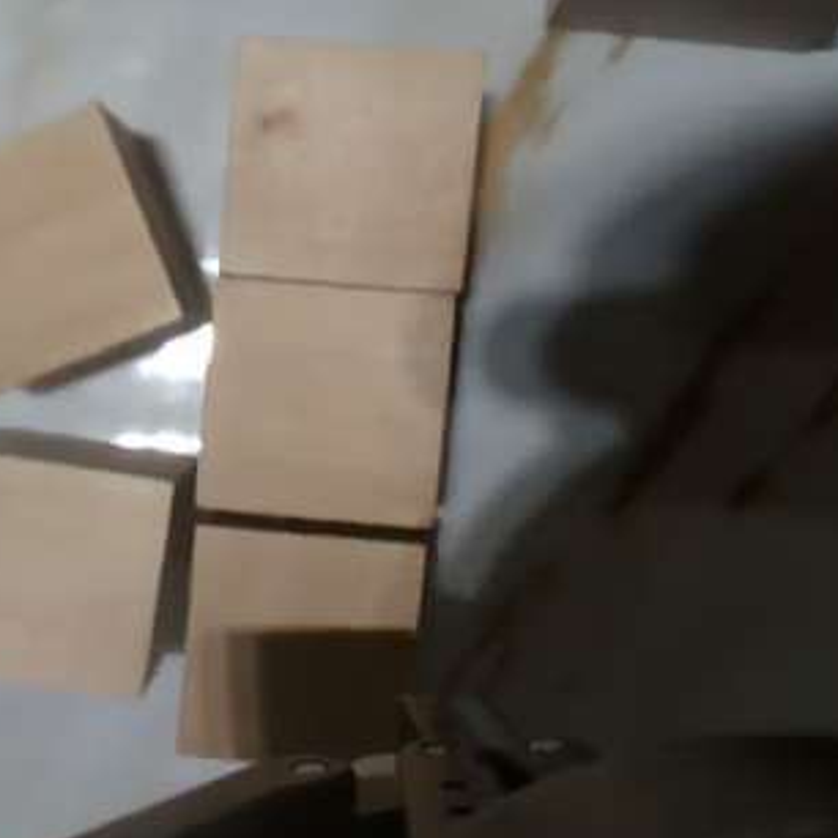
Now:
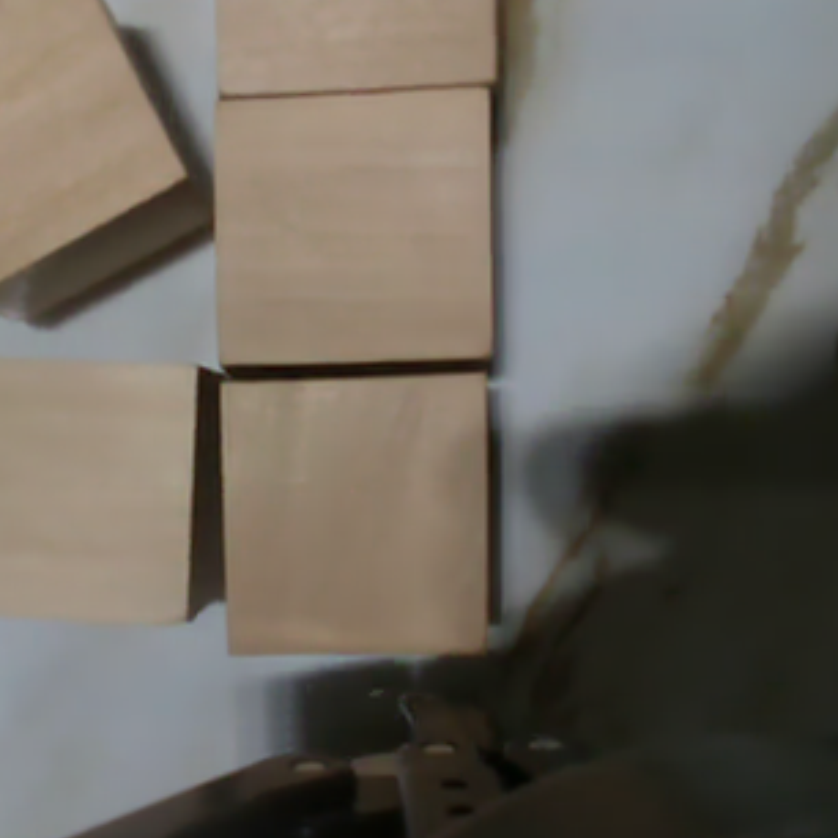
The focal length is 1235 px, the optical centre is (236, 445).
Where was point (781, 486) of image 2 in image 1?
[665, 615]
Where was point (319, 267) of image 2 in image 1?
[289, 415]
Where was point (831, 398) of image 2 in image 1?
[717, 546]
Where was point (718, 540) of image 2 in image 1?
[605, 655]
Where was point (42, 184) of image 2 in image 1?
[52, 310]
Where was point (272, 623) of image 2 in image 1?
[214, 714]
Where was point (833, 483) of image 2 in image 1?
[709, 618]
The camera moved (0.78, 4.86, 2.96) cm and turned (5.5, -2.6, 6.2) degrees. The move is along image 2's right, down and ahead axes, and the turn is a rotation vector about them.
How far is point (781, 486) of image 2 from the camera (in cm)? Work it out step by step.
Match in image 1: (665, 615)
Lens distortion: small
Corrected for the turn = (665, 615) rotated by (-5.5, 2.6, -6.2) degrees = (760, 689)
Disparity in y = 689 − 486 = 203 px
Pixels from centre = 689 − 445 = 244 px
Depth = (focal length × move down − pixels from centre × move ahead) ÷ disparity = (1235 × 4.86 − 244 × 2.96) ÷ 203 = (6002.1 − 722.24) ÷ 203 = 5279.86 ÷ 203 = 26.0 cm
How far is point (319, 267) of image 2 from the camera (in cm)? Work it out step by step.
Match in image 1: (289, 415)
Lens distortion: small
Corrected for the turn = (289, 415) rotated by (-5.5, 2.6, -6.2) degrees = (348, 525)
Disparity in y = 525 − 267 = 258 px
Pixels from centre = 525 − 445 = 80 px
Depth = (focal length × move down − pixels from centre × move ahead) ÷ disparity = (1235 × 4.86 − 80 × 2.96) ÷ 258 = (6002.1 − 236.8) ÷ 258 = 5765.3 ÷ 258 = 22.3 cm
